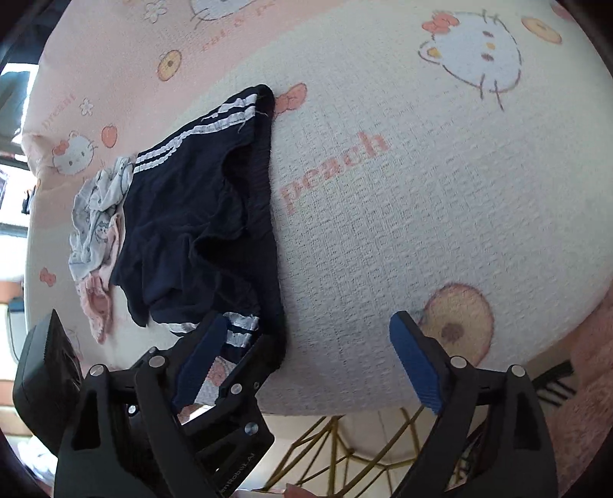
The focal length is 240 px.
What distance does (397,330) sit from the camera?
0.102m

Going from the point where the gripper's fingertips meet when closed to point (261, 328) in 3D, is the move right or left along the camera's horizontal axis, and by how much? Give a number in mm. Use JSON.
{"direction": "left", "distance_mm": 32}

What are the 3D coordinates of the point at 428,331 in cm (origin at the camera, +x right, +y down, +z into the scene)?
(7.2, 4.7, 12.0)

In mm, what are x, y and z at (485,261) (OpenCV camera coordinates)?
(104, 5, 108)

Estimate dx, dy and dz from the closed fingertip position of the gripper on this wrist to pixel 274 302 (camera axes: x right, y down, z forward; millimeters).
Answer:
(-23, -1, 34)

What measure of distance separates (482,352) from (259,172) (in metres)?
0.206

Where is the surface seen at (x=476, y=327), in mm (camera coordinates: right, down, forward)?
(100, 44, 107)

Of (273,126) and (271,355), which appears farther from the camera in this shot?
(273,126)

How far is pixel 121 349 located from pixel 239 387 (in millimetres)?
374

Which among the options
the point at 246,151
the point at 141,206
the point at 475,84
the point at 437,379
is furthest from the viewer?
the point at 141,206

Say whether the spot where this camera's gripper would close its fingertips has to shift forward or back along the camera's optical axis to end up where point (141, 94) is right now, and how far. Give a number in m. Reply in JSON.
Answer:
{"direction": "forward", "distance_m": 0.206}

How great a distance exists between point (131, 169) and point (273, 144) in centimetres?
31.4

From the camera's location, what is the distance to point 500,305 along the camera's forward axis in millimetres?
101

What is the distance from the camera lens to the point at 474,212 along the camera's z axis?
0.113 m

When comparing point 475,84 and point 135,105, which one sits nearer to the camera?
point 475,84

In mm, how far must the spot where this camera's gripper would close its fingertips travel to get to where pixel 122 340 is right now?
379

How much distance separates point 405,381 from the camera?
4.71 inches

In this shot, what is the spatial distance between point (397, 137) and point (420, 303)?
0.109 m

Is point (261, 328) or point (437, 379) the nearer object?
point (437, 379)

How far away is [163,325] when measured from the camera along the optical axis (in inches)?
8.88

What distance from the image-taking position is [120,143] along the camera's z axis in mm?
386

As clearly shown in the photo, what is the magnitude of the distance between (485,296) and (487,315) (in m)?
0.011

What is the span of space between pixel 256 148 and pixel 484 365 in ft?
0.770

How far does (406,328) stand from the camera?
9.3 cm

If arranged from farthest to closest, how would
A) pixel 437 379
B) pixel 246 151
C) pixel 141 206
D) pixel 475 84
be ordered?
pixel 141 206, pixel 246 151, pixel 475 84, pixel 437 379

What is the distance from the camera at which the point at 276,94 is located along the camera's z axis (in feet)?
0.636

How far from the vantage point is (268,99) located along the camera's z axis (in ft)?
0.629
